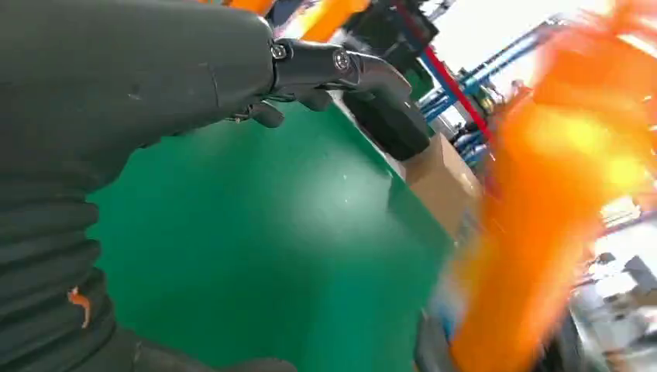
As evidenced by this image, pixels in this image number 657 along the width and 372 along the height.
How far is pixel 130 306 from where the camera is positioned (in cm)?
24.0

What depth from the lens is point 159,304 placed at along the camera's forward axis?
256mm

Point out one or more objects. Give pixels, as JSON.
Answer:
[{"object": "bottle", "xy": [558, 201]}]

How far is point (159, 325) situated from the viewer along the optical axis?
9.74 inches

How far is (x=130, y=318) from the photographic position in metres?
0.236

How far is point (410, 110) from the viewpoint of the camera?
87.6cm
